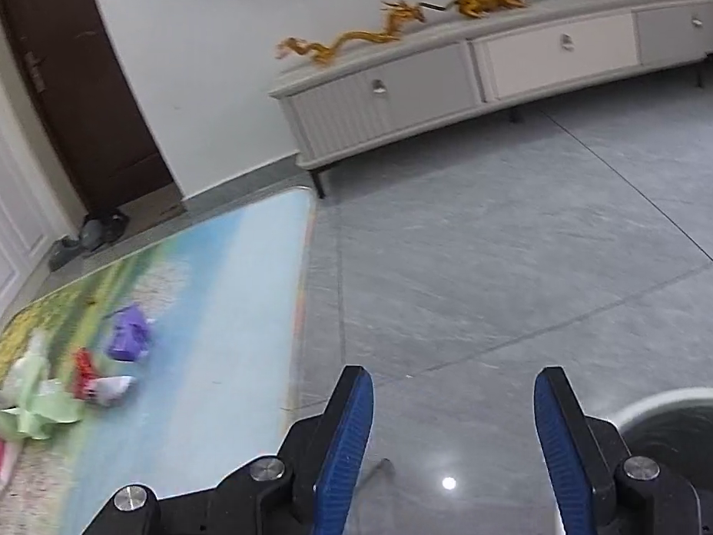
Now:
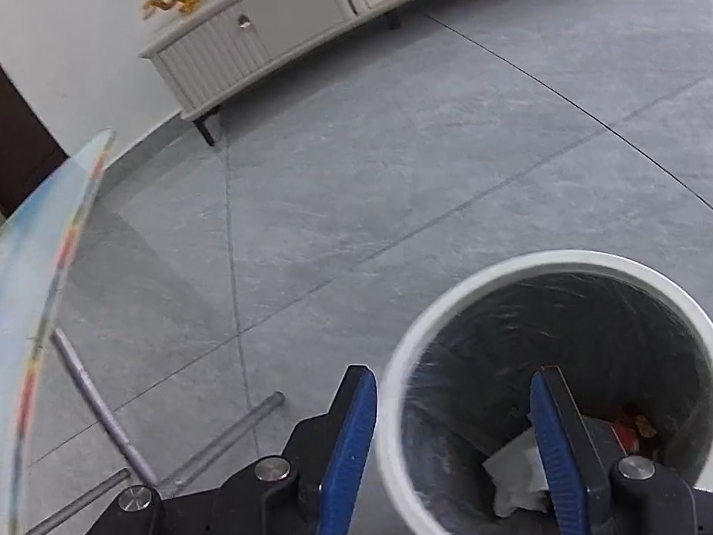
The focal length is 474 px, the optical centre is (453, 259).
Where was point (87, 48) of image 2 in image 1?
[211, 70]
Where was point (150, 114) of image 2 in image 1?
[260, 149]
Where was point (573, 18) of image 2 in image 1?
[686, 144]
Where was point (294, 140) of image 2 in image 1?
[413, 215]
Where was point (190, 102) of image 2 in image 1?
[310, 151]
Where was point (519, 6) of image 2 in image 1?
[636, 123]
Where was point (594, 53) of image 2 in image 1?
[705, 185]
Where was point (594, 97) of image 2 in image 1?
[704, 230]
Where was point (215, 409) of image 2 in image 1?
hidden
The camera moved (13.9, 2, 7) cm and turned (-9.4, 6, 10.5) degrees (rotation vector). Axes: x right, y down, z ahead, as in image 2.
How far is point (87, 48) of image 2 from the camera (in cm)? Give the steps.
Match in image 1: (211, 70)
Lens distortion: too large to triangulate
Depth by eye: about 118.8 cm
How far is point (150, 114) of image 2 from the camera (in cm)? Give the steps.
Match in image 1: (260, 149)
Lens distortion: too large to triangulate
Depth by eye: about 147.2 cm
